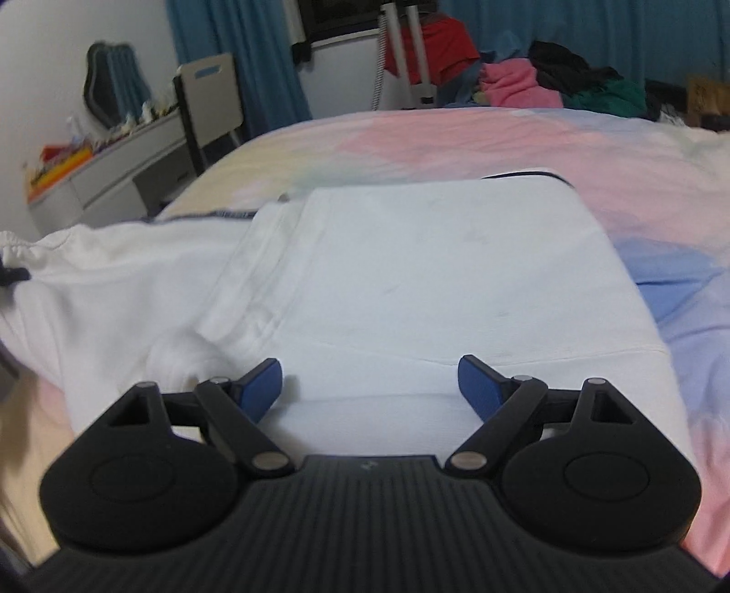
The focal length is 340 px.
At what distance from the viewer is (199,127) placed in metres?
1.222

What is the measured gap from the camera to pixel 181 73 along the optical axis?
3.317 ft

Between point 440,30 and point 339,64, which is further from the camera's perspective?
point 339,64

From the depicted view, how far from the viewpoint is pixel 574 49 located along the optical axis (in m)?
1.051

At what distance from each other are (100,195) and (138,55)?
3.819 feet

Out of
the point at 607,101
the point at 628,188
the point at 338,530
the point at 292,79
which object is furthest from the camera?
the point at 292,79

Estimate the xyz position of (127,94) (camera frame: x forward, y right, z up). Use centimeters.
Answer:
(133.8, -140.9, 111.4)

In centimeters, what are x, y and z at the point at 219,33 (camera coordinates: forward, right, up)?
(147.7, -92.5, 154.2)

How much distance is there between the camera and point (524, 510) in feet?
0.142

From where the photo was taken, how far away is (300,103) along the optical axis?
1732 mm

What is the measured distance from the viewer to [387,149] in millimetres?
473

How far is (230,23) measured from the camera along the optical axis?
1447 millimetres

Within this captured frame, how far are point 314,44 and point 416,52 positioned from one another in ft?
2.565

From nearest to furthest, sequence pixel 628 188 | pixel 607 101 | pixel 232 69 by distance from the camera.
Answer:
pixel 628 188 < pixel 607 101 < pixel 232 69

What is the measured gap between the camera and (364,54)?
149.2 cm

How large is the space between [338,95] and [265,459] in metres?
1.988

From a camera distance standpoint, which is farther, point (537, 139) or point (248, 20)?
point (248, 20)

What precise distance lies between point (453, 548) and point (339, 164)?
1.582 ft

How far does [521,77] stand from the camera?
1.073 metres

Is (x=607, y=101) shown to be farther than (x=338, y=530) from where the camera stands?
Yes

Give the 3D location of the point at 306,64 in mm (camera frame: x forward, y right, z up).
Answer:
(1614, -371, 1276)

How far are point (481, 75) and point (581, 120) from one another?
3.154 ft

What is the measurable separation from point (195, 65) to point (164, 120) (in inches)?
12.45
